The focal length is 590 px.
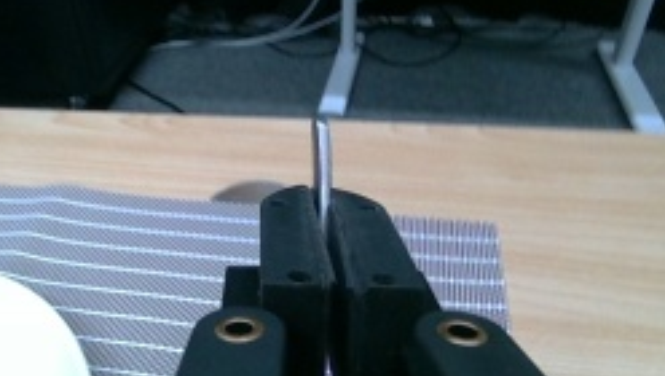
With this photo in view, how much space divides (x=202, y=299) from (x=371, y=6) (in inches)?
71.45

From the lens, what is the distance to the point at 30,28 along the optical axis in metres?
1.314

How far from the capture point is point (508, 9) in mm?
1894

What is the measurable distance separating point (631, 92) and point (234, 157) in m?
1.440

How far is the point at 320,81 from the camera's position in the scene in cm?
164.5

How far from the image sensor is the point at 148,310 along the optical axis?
235 mm

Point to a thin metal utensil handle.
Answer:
(320,157)

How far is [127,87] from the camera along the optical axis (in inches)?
65.24

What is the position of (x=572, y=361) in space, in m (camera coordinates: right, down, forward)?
(0.086, 0.063, 0.219)

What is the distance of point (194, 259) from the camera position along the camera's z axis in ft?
0.848

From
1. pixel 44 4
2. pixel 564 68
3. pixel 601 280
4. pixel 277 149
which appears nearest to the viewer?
pixel 601 280

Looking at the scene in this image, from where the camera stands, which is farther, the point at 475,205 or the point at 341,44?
the point at 341,44

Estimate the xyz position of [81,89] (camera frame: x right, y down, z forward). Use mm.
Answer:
(-651, -254, 1454)

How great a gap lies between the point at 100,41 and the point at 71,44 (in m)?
0.101

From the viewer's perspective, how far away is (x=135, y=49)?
5.506ft

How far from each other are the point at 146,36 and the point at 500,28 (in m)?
1.089

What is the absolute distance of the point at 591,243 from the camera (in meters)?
0.268

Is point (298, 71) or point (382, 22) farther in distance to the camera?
point (382, 22)
